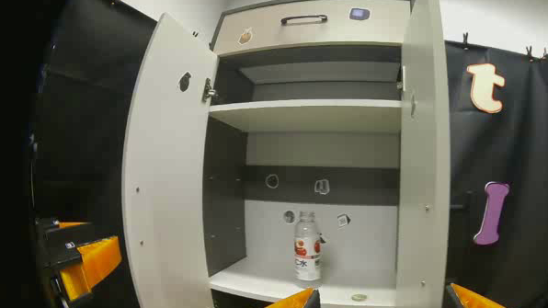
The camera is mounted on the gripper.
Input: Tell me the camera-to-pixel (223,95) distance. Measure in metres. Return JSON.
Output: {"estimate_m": 0.724}
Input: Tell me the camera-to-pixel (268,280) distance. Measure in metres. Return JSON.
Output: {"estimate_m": 0.678}
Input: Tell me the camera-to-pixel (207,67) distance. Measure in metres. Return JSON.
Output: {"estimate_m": 0.650}
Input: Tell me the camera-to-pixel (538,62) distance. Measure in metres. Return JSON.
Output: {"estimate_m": 0.996}
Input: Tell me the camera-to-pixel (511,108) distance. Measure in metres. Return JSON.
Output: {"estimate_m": 1.010}
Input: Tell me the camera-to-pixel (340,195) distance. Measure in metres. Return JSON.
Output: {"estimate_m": 0.751}
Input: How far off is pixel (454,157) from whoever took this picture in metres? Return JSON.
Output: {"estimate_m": 1.033}
